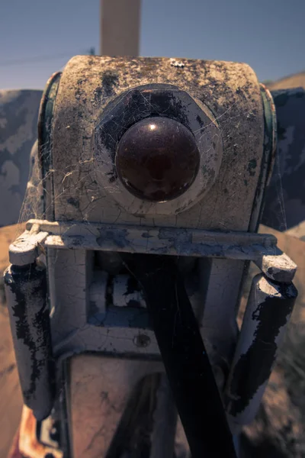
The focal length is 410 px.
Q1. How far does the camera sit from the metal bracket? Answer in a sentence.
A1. The distance from the camera to the metal bracket comes out to 31.1cm.

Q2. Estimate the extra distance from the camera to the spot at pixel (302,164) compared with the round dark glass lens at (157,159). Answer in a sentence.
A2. The extra depth of the spot at pixel (302,164) over the round dark glass lens at (157,159) is 11.3cm.

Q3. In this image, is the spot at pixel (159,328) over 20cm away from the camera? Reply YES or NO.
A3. YES.

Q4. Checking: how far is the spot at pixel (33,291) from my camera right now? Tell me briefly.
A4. The depth at the spot at pixel (33,291) is 30.3cm.

